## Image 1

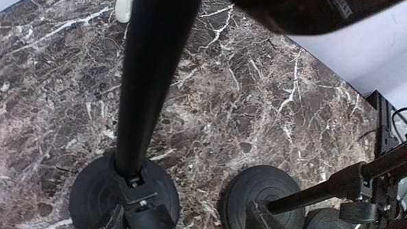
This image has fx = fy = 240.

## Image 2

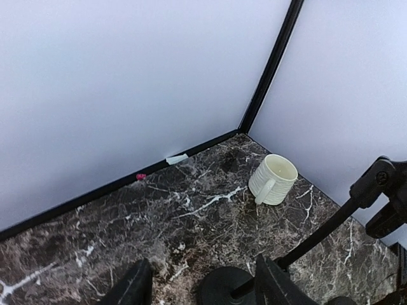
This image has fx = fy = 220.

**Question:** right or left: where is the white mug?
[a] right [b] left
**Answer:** a

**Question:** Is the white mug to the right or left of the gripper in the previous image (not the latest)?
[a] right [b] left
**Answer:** b

